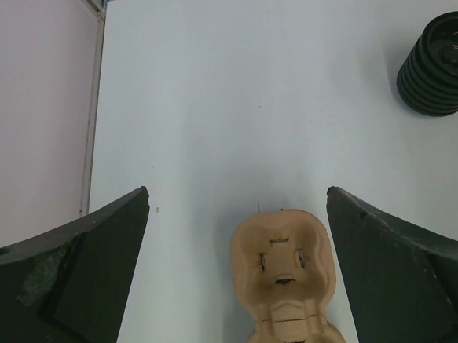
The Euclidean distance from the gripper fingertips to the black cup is 11.4 inches.
